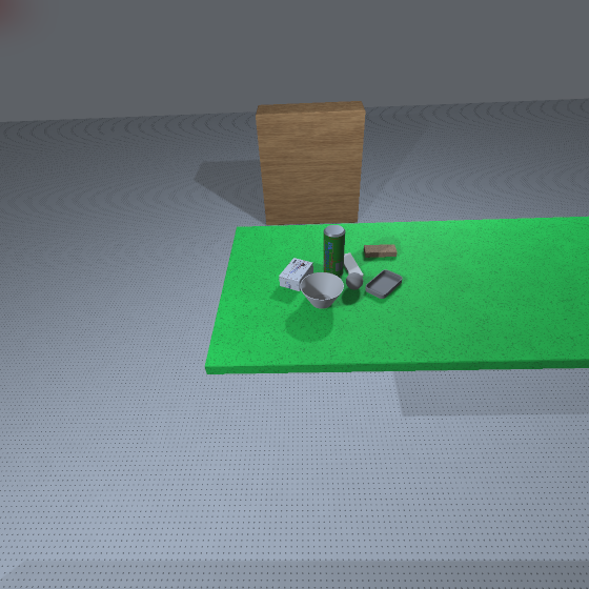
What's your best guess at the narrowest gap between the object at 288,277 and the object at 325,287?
about 2.2 cm
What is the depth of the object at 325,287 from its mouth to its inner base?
about 4.9 cm
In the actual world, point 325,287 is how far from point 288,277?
about 9.6 cm
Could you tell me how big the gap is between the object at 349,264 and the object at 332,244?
about 1.1 cm
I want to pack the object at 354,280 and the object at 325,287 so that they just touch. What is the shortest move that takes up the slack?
about 3.3 cm
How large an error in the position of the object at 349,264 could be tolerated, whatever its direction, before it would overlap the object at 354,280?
about 1.8 cm
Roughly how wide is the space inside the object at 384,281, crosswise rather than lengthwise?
about 5.4 cm
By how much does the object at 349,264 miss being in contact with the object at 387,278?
about 3.3 cm
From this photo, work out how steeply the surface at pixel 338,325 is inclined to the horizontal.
about 0 degrees
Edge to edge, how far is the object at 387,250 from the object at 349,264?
about 3.5 cm
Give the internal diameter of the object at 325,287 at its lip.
about 10.0 cm
